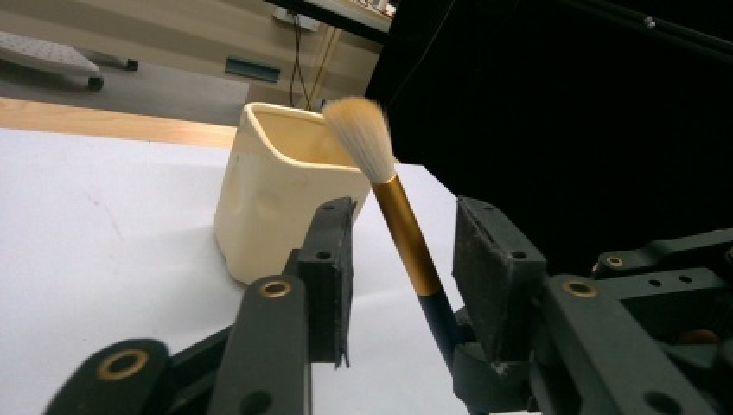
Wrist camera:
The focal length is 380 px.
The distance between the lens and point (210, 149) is 39.4 centimeters.
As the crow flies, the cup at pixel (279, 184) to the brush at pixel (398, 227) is 13.9 centimeters.
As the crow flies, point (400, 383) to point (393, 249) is 14.8 centimeters.
